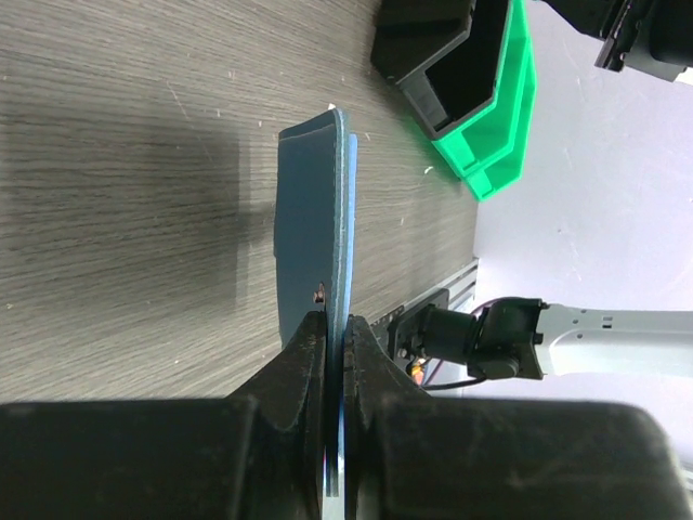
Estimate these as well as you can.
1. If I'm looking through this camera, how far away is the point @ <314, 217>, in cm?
13.7cm
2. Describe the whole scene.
A black gripper in the foreground holds a thin blue-grey item above a grey wood-grain surface. A green container and a black one sit near the top right, with a pale surface beyond them. Part of another robot arm, in black and light grey, reaches in from the right.
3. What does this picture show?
It shows a robot gripper holding a flat blue-grey object over a wood-grain tabletop, with bins and another robot arm nearby.
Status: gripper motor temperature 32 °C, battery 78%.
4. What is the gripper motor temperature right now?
The gripper motor temperature is 32 °C.
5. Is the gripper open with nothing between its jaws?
No, the jaws are closed around a thin, flat blue-grey item.
